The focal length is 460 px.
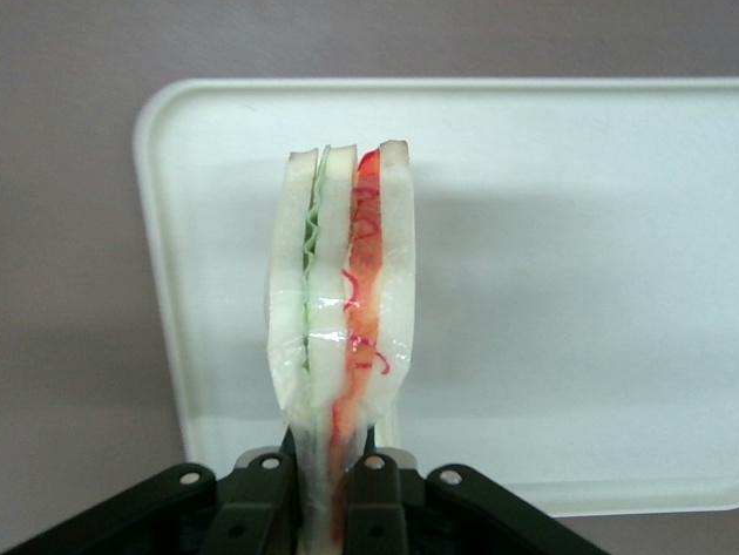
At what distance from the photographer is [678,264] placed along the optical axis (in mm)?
256

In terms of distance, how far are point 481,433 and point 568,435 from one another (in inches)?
2.25

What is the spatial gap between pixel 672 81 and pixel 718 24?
3.0 cm

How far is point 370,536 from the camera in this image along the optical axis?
84mm

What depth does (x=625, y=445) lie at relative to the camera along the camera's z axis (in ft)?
0.967

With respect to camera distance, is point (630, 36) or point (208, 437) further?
point (208, 437)

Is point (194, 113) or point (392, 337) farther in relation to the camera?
point (194, 113)

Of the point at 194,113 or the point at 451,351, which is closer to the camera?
the point at 194,113

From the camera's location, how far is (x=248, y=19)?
0.212 metres

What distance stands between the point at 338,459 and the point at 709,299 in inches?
9.99

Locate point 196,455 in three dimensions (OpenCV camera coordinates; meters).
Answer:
(-0.109, 0.113, 0.285)

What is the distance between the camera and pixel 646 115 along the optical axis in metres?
0.230

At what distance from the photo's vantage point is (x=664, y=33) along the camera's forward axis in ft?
0.719

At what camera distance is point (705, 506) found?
0.312 metres

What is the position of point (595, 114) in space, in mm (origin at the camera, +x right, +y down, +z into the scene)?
(114, -82, 229)

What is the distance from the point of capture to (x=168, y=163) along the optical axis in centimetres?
22.9

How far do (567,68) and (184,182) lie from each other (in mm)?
199

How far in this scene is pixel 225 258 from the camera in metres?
0.246

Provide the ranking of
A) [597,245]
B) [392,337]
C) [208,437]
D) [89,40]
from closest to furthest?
1. [392,337]
2. [89,40]
3. [597,245]
4. [208,437]

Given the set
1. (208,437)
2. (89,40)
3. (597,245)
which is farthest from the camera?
(208,437)

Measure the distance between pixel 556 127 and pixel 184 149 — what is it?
0.188m

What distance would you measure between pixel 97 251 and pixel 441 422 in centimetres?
22.2

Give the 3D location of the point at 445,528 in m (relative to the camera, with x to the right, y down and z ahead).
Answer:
(0.017, 0.058, 0.104)
